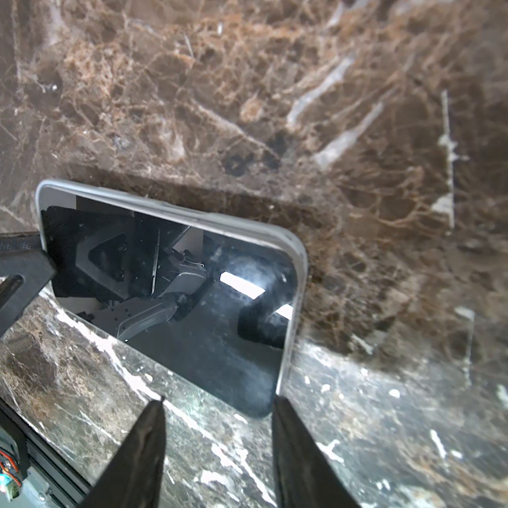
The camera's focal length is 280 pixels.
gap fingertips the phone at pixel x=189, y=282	4.7cm.
